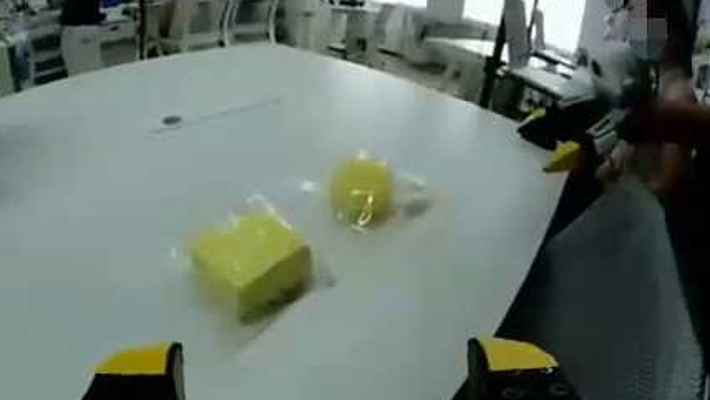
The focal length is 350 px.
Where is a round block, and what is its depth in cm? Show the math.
Position in the image: (364, 190)
Opposite edges: (329, 191), (393, 191)
Apparent size = 393 − 329 = 64 px
Physical size ≈ 7.5 cm
Distance = focal length × physical size / apparent size = 350 × 7.5 / 64 = 41.0 cm
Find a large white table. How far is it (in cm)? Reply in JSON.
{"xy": [38, 264], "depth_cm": 26.8}
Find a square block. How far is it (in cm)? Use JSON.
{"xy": [251, 264], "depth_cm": 27.2}
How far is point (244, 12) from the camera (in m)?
2.902
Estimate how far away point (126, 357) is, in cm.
8.7
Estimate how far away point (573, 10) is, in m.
3.262
